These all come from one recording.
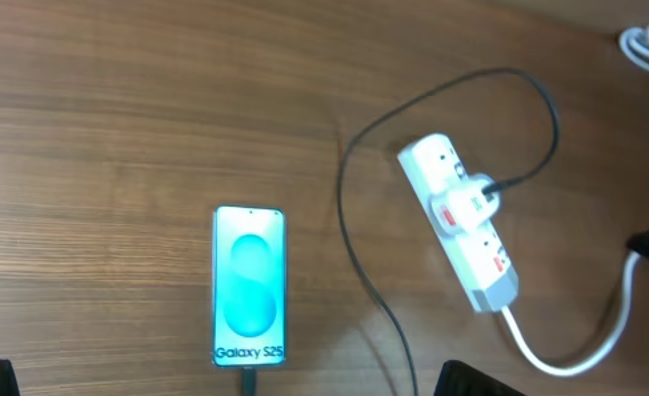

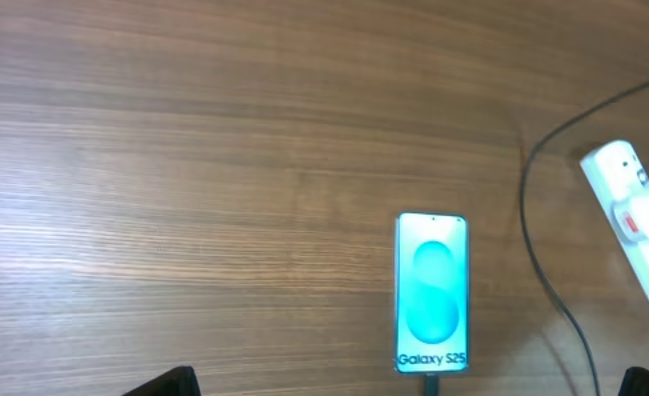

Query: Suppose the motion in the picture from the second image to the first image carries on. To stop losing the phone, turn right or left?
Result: left
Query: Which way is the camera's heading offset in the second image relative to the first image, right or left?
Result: left
